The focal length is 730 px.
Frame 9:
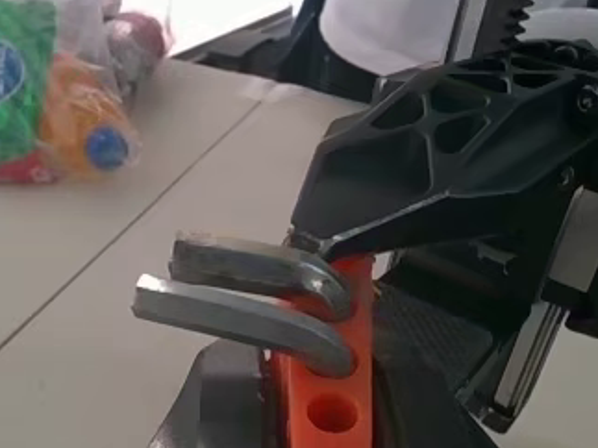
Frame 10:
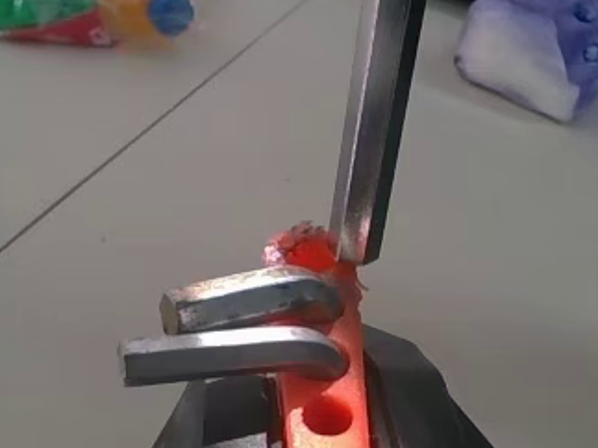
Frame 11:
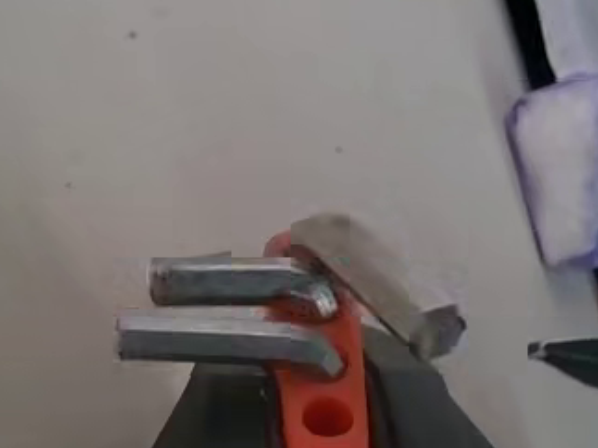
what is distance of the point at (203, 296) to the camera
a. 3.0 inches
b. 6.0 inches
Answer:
a
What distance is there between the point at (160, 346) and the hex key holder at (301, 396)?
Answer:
0.6 inches
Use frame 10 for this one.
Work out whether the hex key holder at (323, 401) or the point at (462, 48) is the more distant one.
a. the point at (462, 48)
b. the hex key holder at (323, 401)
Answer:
a
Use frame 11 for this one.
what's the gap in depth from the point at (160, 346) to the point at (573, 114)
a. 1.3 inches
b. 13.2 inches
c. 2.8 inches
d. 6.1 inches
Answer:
b
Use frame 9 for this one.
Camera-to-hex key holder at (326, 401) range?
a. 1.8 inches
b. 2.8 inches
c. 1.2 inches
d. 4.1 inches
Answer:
b
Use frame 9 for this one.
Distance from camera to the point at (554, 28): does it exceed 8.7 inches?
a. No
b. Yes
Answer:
a
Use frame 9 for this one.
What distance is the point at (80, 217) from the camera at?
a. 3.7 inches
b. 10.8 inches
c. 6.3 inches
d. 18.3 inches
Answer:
d
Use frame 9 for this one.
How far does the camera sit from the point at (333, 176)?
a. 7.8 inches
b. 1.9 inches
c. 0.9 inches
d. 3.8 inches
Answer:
d
